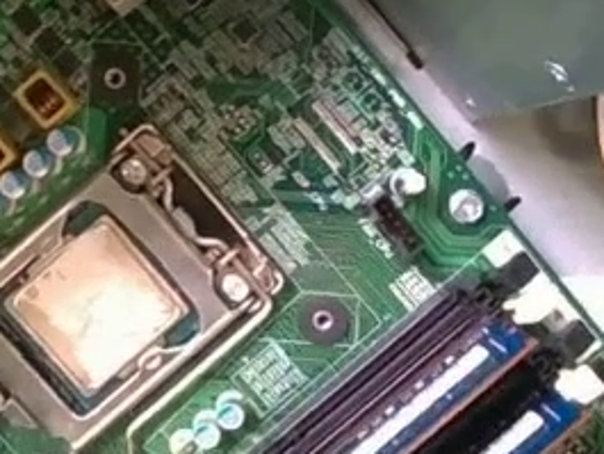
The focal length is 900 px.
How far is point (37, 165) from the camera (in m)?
0.203
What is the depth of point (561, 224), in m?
0.224
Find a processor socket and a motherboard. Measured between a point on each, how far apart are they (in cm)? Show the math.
Processor socket: pixel (110, 309), depth ≈ 20.9 cm
Motherboard: pixel (39, 252), depth ≈ 20.9 cm
Offset in the image plane ≈ 2.1 cm
Depth offset = 20.9 - 20.9 = 0.0 cm
Total distance = sqrt(offset in the image plane^2 + depth offset^2) = sqrt(2.1^2 + 0.0^2) = 2.1 cm
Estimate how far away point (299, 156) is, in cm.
21.2
